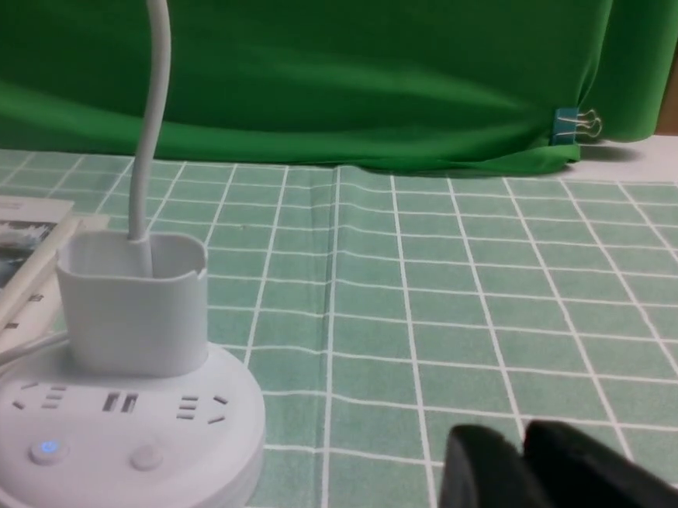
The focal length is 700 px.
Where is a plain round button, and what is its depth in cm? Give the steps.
Location: (46, 452)
Opposite edges: (29, 452), (67, 452)
Size in pixels = 67 - 29 = 38 px
True size ≈ 1.6 cm
Distance from the camera = focal length * true size / size in pixels = 700 * 1.6 / 38 = 29.5 cm
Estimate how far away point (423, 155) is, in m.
0.656
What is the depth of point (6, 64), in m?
0.656
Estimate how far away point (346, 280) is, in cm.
48.7
